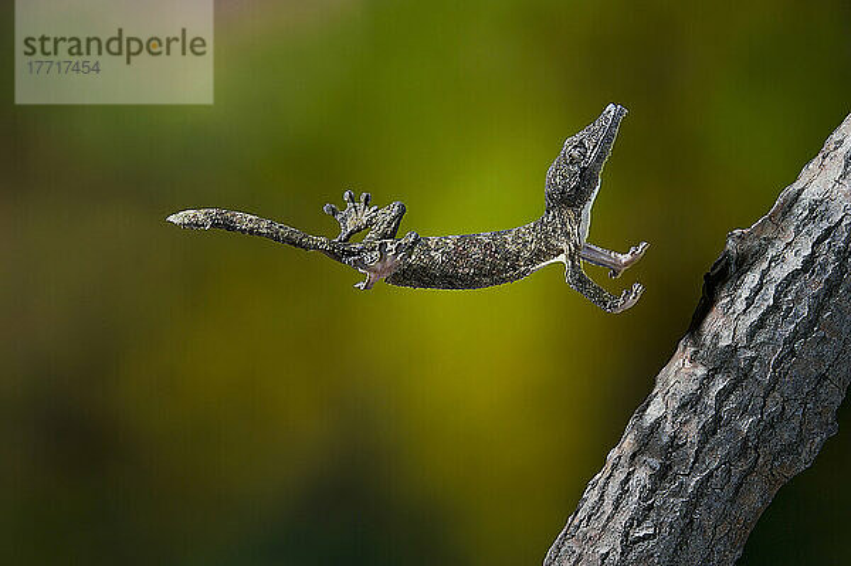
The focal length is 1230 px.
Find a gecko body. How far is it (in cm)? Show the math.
Pixel: (470, 248)
Endpoints: (168, 219), (644, 244)
Apparent size = sqrt((644 - 168)**2 + (244 - 219)**2) = 477 px
True size ~ 19.0 cm
Distance from the camera = focal length * true size / apparent size = 1230 * 19.0 / 477 = 49.0 cm
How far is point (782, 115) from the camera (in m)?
0.673
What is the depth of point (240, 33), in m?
0.666
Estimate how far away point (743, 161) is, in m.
0.674
